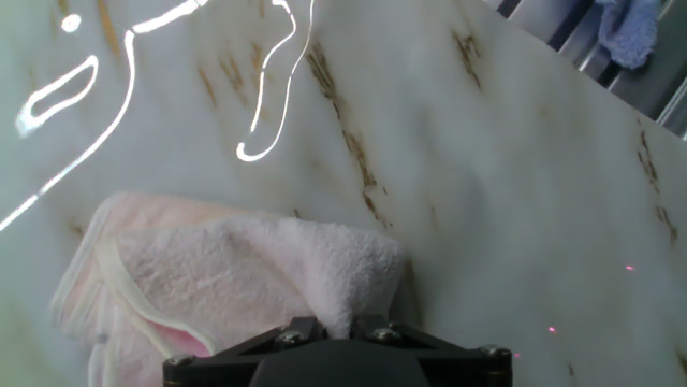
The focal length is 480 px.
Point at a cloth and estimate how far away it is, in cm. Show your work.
Position in the image: (628, 28)
Opposite edges: (599, 34), (656, 34)
Size in the image = 656 - 599 = 57 px
Real size ≈ 3.4 cm
Depth = focal length · real size / size in the image = 480 · 3.4 / 57 = 28.6 cm
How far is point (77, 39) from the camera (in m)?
0.33
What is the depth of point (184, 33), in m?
0.32
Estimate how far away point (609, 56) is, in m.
0.32
